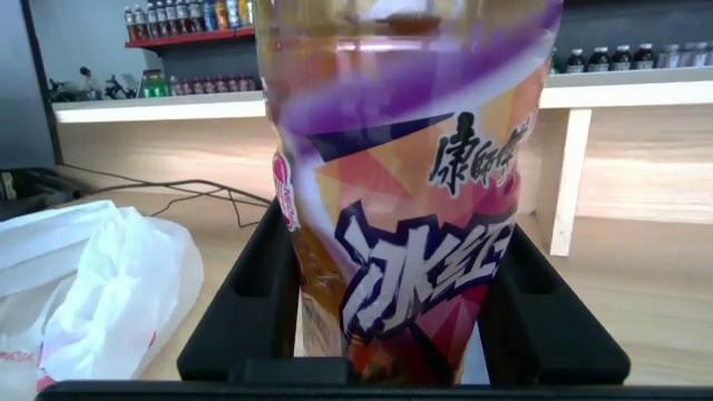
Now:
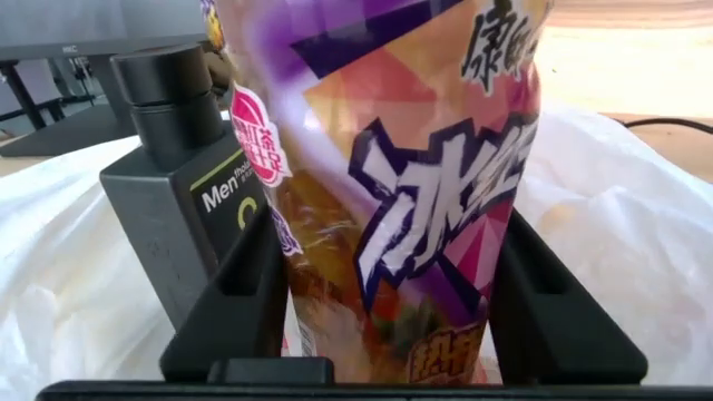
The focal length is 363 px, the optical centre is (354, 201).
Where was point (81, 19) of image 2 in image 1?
out of view
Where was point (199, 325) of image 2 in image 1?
on the gripper
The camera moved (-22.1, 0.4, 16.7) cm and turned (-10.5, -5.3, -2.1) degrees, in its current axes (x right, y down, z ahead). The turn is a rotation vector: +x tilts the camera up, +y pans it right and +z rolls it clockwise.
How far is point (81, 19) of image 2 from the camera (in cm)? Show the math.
In image 1: out of view, so can't triangulate
Estimated depth ≈ 41.2 cm
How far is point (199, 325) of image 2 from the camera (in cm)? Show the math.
In image 1: it moves with the camera, so can't triangulate
Estimated depth ≈ 7.1 cm
